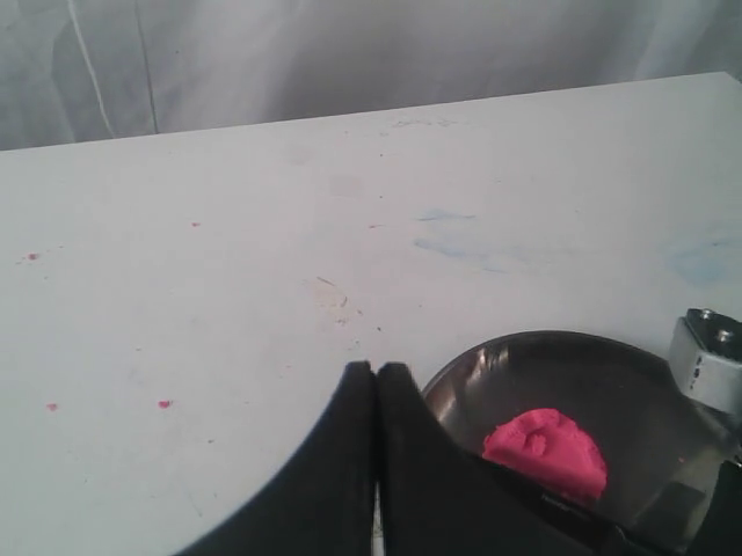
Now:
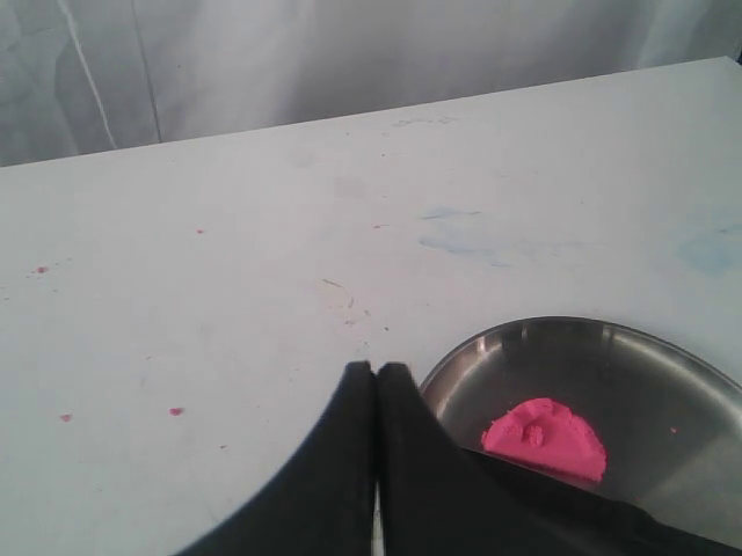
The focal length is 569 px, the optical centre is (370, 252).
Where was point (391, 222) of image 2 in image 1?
[388, 222]
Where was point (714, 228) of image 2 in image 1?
[709, 243]
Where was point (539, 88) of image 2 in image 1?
[540, 94]
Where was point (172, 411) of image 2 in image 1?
[160, 404]
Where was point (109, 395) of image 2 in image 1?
[95, 386]
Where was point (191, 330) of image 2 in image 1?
[182, 323]
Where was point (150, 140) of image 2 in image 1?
[145, 127]
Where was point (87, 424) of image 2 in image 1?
[71, 415]
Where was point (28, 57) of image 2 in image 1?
[24, 35]
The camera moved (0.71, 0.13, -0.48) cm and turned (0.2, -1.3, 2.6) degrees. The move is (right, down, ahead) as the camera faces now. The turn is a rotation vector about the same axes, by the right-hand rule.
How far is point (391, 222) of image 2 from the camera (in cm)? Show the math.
Same point in image 1: (388, 222)
Lens distortion: small
Corrected for the turn = (388, 222) rotated by (-0.2, 1.3, -2.6) degrees = (400, 223)
Shift in x = 400 - 391 = 9 px, too small to triangulate
Estimated depth ≈ 48.2 cm
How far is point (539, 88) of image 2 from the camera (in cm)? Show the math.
Same point in image 1: (540, 94)
Lens distortion: small
Corrected for the turn = (540, 94) rotated by (-0.2, 1.3, -2.6) degrees = (547, 87)
Shift in x = 547 - 539 = 8 px, too small to triangulate
Estimated depth ≈ 65.8 cm
